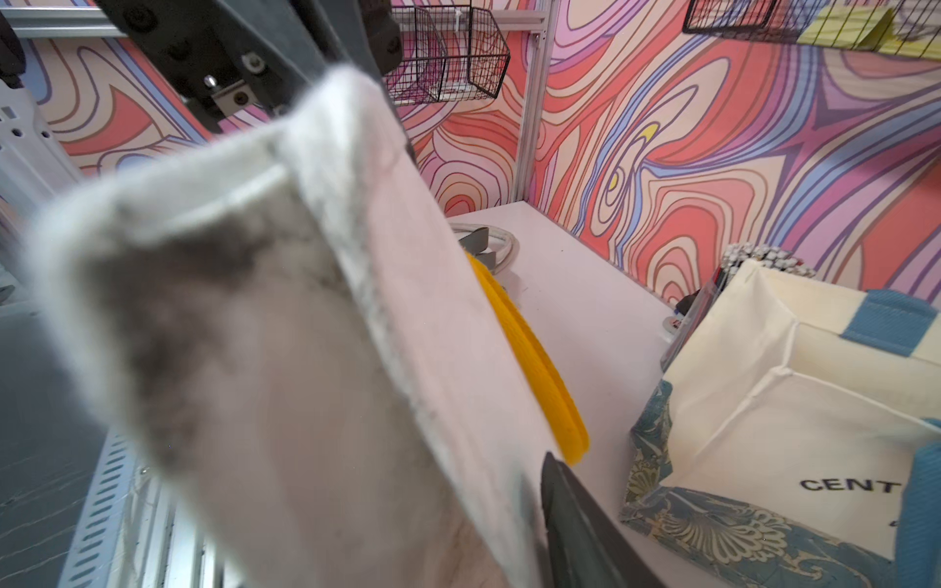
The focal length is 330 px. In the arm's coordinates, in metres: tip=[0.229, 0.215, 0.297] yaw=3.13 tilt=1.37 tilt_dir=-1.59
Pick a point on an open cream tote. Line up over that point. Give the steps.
Open cream tote: pixel (794, 423)
Spot straight below the gripper: below the image
Error right in the image ~ 0.214 m
Error up in the image ~ 0.073 m
Image right, in the arm's axes = (cos(yaw), sin(yaw)) = (cos(3.13), sin(3.13)) = (-1.000, 0.012)
Image up, in the arm's axes = (-sin(yaw), cos(yaw)) = (-0.012, -1.000)
Move = error right * image right + error up * image up = 0.214 * (-1.000, 0.012) + 0.073 * (-0.012, -1.000) = (-0.215, -0.070) m
New position = tip + move = (0.229, 0.215) + (-0.215, -0.070) = (0.014, 0.145) m
Length of the move = sqrt((-0.215)**2 + (-0.070)**2) = 0.226 m
Lined up before the move (within 0.02 m)? 0.226 >= 0.02, so no
